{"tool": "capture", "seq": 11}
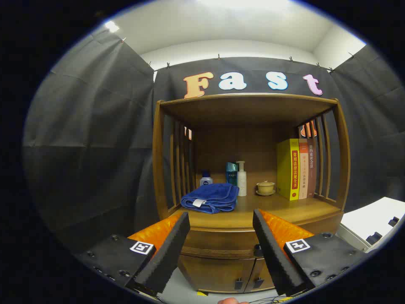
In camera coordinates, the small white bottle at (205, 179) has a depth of 24.7 inches.
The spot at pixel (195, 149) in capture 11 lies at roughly 28.0 inches from the camera.
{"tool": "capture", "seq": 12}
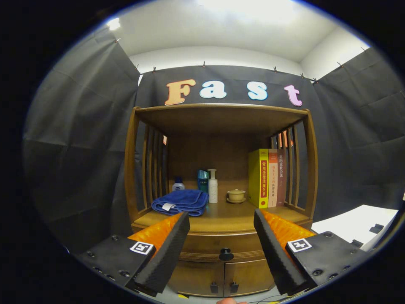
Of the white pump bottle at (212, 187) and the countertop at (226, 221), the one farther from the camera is the white pump bottle.
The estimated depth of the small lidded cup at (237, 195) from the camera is 22.7 inches.
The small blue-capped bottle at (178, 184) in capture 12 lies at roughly 25.1 inches from the camera.
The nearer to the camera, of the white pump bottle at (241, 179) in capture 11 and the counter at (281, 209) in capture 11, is the counter.
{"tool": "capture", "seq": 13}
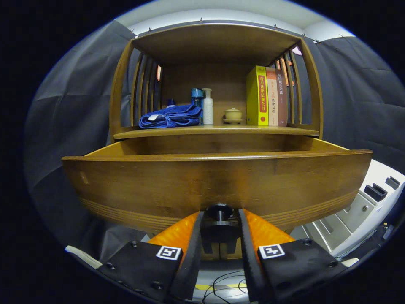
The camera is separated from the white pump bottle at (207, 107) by 22.6 inches.
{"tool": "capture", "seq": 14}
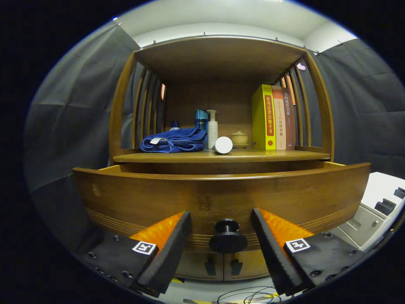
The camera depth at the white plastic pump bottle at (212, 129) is 22.6 inches.
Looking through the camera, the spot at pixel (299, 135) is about 15.6 inches away.
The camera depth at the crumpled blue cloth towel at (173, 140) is 14.8 inches.
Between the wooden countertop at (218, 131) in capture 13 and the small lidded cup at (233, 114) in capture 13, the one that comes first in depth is the wooden countertop.
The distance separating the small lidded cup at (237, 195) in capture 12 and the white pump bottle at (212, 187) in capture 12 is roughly 4.9 inches.
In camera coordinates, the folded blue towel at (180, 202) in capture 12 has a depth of 17.7 inches.
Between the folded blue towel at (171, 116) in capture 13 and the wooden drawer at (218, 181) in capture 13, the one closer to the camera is the wooden drawer.
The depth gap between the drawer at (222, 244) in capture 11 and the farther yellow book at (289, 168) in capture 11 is 7.2 inches.
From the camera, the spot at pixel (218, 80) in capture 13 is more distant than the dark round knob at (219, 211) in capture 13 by 18.2 inches.
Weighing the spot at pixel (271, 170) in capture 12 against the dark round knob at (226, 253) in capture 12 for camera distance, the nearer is the dark round knob at (226, 253) in capture 12.
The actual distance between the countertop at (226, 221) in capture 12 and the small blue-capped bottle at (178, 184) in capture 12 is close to 12.7 inches.
